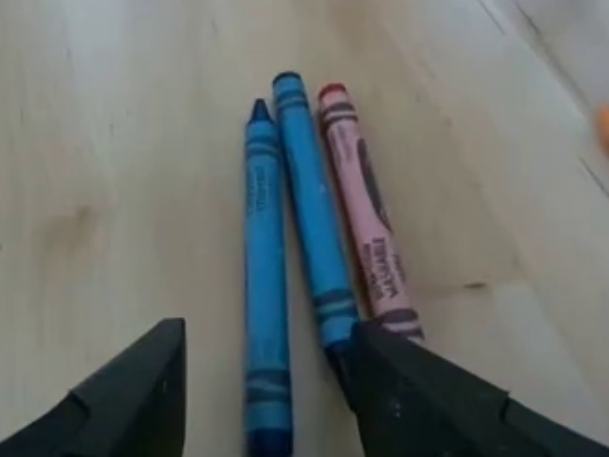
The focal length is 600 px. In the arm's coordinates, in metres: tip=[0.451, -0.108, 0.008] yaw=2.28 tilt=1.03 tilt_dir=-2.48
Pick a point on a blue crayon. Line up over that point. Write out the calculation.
Blue crayon: pixel (268, 363)
Where the gripper would land: (269, 358)
Offset right in the picture: about -0.001 m
Offset up in the picture: about -0.001 m
Picture right, in the arm's axes = (cos(yaw), sin(yaw)) = (cos(2.28), sin(2.28)) = (-0.651, 0.759)
Picture up, in the arm's axes = (-sin(yaw), cos(yaw)) = (-0.759, -0.651)
Move = offset right * picture right + offset up * picture up = -0.001 * (-0.651, 0.759) + (-0.001) * (-0.759, -0.651) = (0.001, 0.000) m
Target = tip + move = (0.451, -0.108) + (0.001, 0.000) = (0.452, -0.108) m
Distance to move = sqrt(0.001^2 + 0.000^2) = 0.001 m
Already lined up (within 0.02 m)? 0.001 < 0.02, so yes
